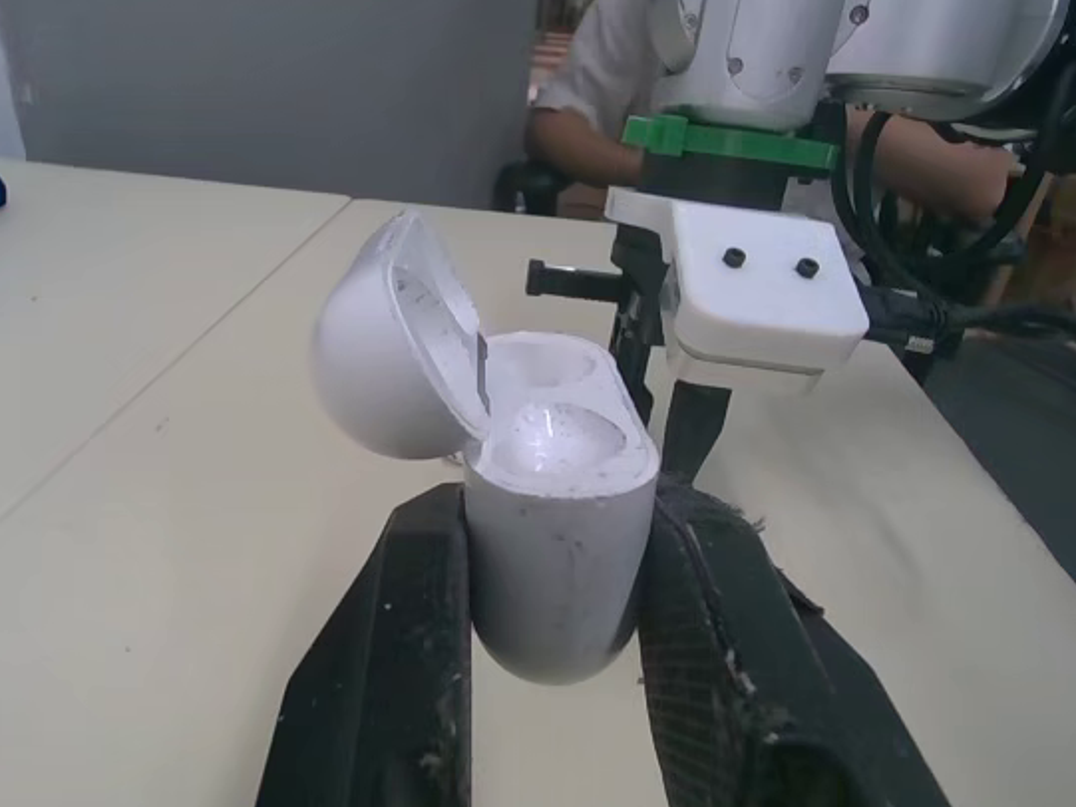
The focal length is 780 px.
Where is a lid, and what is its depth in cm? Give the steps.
Pixel: (396, 350)
Edge pixels: (353, 265), (447, 453)
Size in pixels = sqrt((447 - 353)^2 + (453 - 265)^2) = 210 px
Physical size: about 2.2 cm
Depth = focal length * physical size / size in pixels = 780 * 2.2 / 210 = 8.2 cm
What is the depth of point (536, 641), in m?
0.08
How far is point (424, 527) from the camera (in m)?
0.08
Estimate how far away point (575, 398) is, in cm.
8.8
